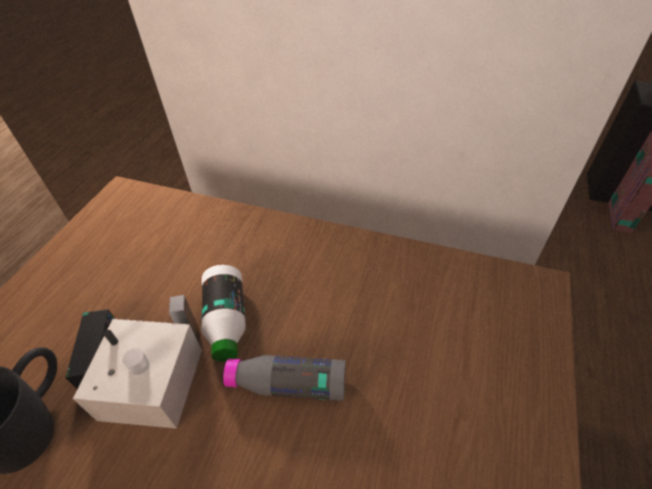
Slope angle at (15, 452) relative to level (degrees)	85 deg
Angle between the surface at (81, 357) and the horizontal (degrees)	0 deg
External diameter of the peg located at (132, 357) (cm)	2 centimeters
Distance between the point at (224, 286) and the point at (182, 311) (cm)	6 centimeters
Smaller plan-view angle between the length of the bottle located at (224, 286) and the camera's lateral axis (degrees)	79 deg
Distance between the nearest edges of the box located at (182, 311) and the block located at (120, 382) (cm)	1 centimeter
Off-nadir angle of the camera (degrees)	43 deg
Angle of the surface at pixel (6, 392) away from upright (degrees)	6 deg
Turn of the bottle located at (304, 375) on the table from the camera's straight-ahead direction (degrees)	83 deg
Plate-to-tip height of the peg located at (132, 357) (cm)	2 centimeters
